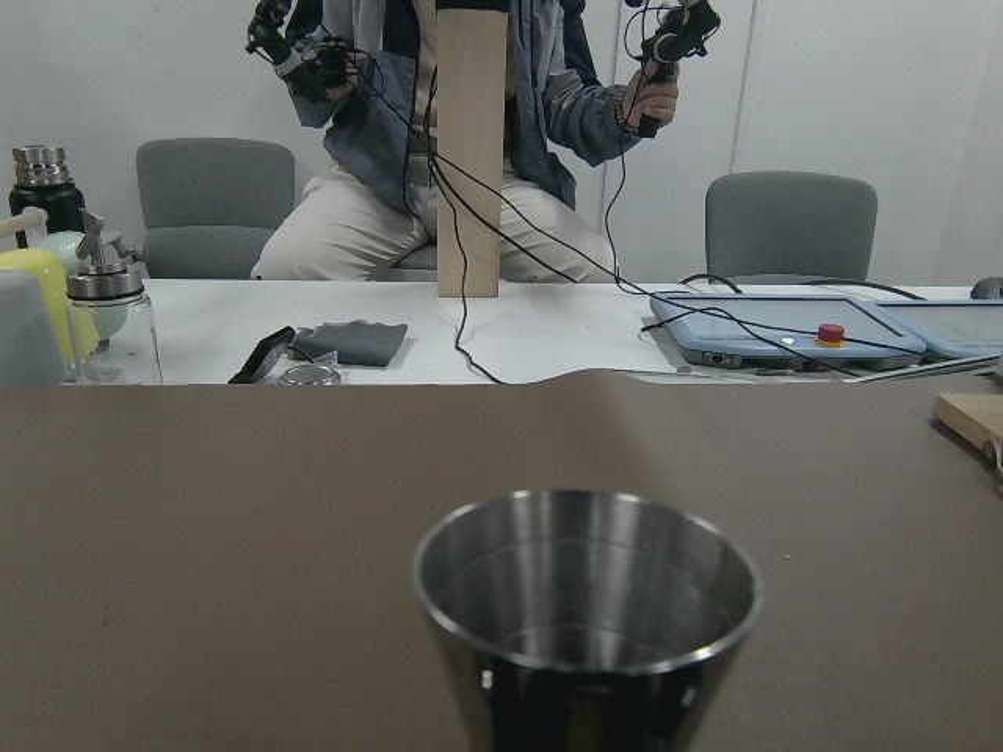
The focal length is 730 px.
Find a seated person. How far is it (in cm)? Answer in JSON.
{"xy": [546, 169], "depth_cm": 146.9}
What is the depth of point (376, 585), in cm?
31.1
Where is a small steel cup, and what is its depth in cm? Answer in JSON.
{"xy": [588, 605], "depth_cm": 23.4}
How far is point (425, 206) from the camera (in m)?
1.411
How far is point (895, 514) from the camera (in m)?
0.379
